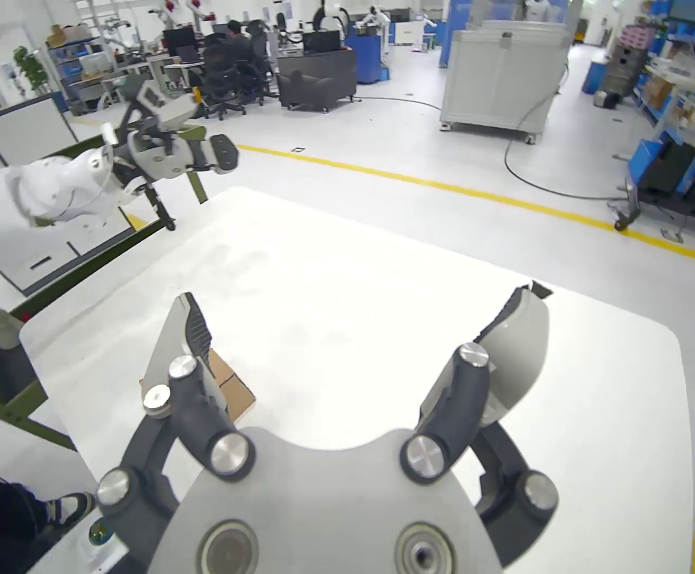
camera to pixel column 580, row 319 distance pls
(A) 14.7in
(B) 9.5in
A
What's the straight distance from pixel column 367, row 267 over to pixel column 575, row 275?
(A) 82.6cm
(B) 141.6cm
B
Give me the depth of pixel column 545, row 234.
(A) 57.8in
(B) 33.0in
A
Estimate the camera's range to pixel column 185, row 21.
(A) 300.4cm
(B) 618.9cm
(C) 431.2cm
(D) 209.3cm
C
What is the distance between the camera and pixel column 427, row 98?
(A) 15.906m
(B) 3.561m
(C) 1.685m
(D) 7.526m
B
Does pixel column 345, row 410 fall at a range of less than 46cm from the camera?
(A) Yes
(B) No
A
